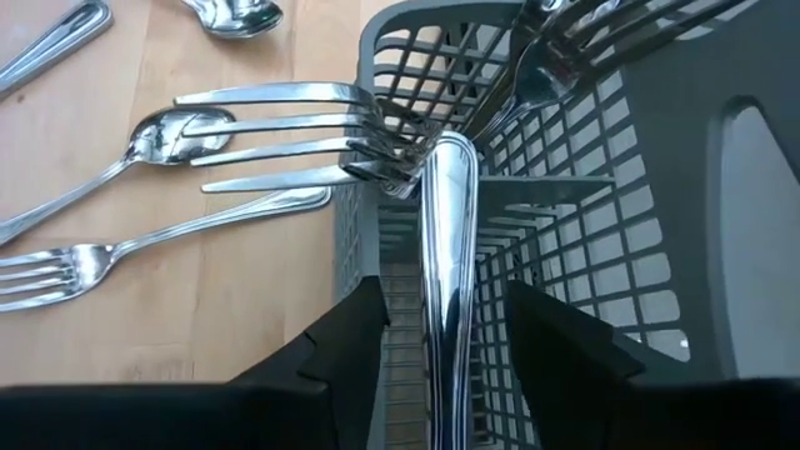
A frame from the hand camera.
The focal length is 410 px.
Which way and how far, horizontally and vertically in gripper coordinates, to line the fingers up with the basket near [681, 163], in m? Right by 0.069 metres and up by 0.033 metres.
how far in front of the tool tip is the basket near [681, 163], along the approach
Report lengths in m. 0.017 metres.
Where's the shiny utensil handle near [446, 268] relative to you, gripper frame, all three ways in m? Right by 0.001 metres, up by 0.010 metres and back by 0.003 metres.
